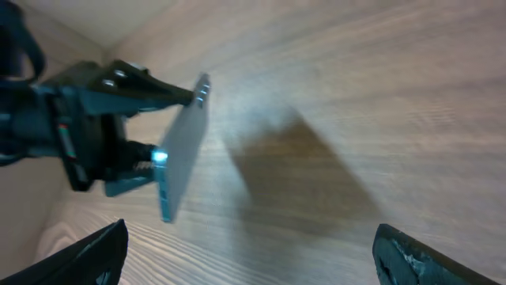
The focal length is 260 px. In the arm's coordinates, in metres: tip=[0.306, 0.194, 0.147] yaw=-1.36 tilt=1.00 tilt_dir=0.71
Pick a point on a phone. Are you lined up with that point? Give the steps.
Phone: pixel (183, 146)
Going straight down, the gripper lands at: (365, 244)
Error right in the picture ≈ -0.087 m
Error up in the picture ≈ 0.068 m
Picture right, in the arm's axes = (cos(yaw), sin(yaw)) = (cos(-1.36), sin(-1.36)) = (0.209, -0.978)
Picture up, in the arm's axes = (-sin(yaw), cos(yaw)) = (0.978, 0.209)
Move = error right × picture right + error up × picture up = -0.087 × (0.209, -0.978) + 0.068 × (0.978, 0.209) = (0.048, 0.099) m
Target = tip + move = (0.306, 0.194) + (0.048, 0.099) = (0.354, 0.293) m
Length of the move = √(0.048² + 0.099²) = 0.110 m
Lined up (within 0.02 m)? 0.110 ≥ 0.02, so no
